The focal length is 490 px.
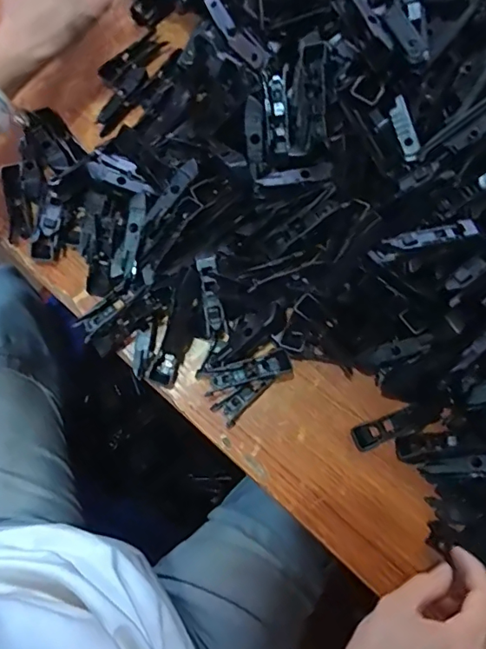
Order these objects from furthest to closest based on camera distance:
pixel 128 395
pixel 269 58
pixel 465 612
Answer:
1. pixel 128 395
2. pixel 269 58
3. pixel 465 612

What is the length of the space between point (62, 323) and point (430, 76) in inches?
23.79

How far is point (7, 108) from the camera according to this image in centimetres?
36.4

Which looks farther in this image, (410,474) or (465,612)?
(410,474)

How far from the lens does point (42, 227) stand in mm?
383

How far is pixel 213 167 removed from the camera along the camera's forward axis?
0.384m

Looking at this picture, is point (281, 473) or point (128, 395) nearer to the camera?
point (281, 473)

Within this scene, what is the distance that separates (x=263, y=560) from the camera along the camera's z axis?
0.477 m

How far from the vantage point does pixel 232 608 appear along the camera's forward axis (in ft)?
1.486

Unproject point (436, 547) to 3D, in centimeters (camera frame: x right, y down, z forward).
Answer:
(14.1, 16.3, 36.3)

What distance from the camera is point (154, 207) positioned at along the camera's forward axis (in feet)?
1.235

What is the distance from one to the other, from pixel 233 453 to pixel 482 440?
0.605 feet

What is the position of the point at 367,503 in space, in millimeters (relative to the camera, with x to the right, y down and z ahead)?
(93, 134, 371)

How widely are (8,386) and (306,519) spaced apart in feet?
1.138

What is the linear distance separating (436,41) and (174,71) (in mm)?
209

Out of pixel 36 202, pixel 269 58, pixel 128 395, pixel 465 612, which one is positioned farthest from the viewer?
pixel 128 395

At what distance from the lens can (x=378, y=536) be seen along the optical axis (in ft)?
1.202

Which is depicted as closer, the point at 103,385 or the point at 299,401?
the point at 299,401

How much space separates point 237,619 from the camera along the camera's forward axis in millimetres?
447

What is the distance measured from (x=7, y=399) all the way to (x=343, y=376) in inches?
14.04

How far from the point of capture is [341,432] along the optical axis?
38.2cm

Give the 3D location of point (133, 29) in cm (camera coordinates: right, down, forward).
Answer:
(-10.1, -27.1, 44.9)

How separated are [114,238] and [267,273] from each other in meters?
0.125
